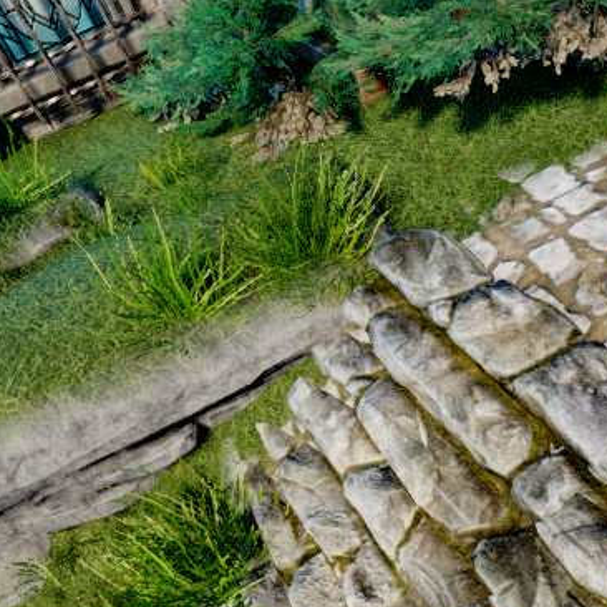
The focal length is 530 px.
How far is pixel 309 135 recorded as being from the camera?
16.2 feet

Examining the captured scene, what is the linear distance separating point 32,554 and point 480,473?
4225 mm

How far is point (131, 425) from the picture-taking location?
3.49 m

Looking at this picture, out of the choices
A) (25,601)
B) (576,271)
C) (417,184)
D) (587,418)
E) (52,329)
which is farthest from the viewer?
(25,601)

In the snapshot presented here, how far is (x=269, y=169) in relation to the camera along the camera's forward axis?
499cm

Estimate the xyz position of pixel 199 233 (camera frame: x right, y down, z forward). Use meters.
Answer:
(-0.77, -0.49, 4.11)

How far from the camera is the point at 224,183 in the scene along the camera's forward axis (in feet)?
16.7

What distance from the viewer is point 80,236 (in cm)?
503

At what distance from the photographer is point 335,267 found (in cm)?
382

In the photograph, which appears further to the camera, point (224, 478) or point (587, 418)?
point (224, 478)

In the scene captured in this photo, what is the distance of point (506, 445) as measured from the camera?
2522 mm

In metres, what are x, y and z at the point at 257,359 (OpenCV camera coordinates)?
(-0.32, 0.41, 3.65)

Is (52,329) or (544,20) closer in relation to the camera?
(544,20)

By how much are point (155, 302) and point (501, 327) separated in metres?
2.06

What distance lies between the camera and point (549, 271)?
3.02 meters

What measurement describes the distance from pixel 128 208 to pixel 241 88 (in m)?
1.52

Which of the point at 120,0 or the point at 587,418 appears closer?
the point at 587,418

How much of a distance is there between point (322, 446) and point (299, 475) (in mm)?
272

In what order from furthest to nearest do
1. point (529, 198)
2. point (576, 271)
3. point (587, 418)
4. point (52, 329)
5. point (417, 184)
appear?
point (417, 184) → point (52, 329) → point (529, 198) → point (576, 271) → point (587, 418)

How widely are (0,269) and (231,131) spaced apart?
8.17 ft

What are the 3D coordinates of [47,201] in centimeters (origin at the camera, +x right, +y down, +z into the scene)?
(-235, -88, 510)

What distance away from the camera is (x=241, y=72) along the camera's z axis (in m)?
4.81

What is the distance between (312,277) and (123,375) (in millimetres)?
1433
